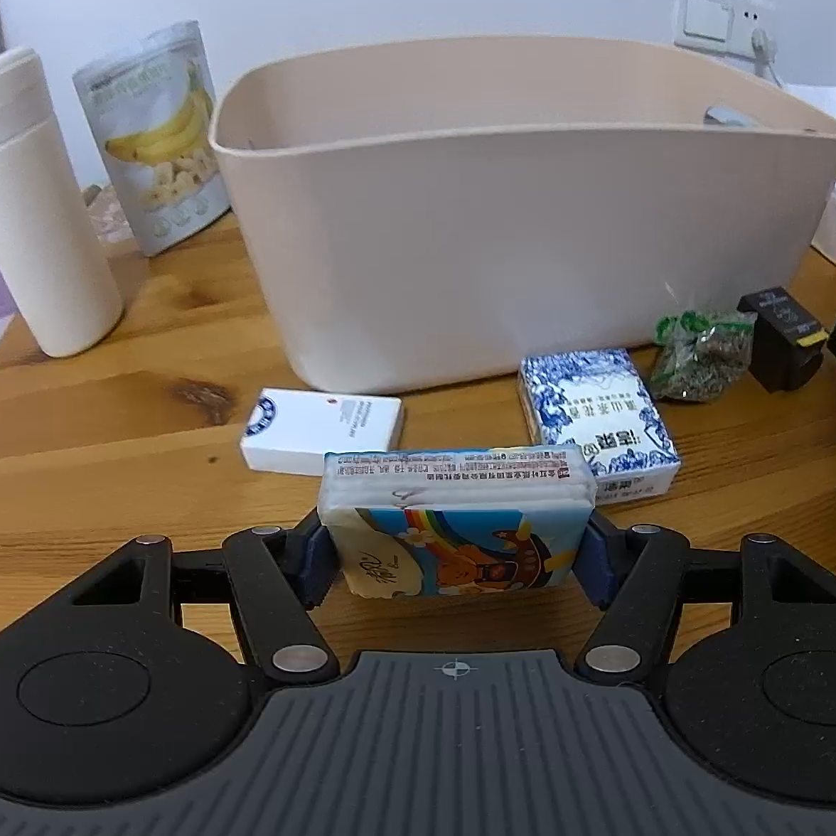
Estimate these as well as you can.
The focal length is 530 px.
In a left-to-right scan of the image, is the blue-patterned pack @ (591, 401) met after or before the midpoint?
after
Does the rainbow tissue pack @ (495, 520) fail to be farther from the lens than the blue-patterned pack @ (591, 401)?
yes
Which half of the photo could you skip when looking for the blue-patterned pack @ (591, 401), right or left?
left
